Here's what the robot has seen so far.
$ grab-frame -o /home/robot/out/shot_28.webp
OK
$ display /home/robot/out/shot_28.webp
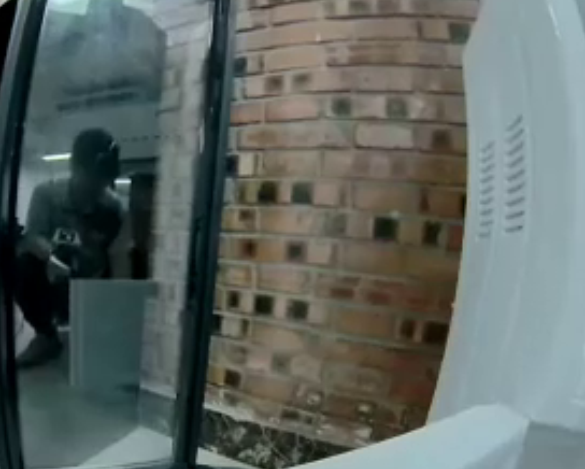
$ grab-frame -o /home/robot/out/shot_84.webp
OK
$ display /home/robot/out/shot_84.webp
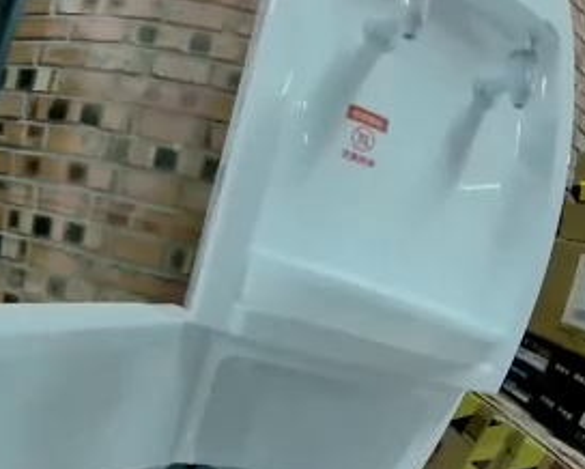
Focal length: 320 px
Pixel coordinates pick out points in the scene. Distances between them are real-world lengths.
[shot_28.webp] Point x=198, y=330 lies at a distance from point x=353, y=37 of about 0.67m.
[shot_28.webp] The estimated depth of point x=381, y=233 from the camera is 0.65m.
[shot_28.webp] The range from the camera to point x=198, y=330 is 0.53m.
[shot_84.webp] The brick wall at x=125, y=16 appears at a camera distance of 0.55m.
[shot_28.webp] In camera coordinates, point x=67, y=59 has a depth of 0.42m.
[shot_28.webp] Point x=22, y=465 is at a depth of 0.32m.
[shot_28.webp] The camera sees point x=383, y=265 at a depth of 0.65m.
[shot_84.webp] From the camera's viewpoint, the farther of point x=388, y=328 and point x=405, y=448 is point x=405, y=448.
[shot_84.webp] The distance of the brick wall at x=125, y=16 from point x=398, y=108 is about 0.59m.
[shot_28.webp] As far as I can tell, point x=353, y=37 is 0.69m from the camera.
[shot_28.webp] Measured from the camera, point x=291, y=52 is 0.71m away.
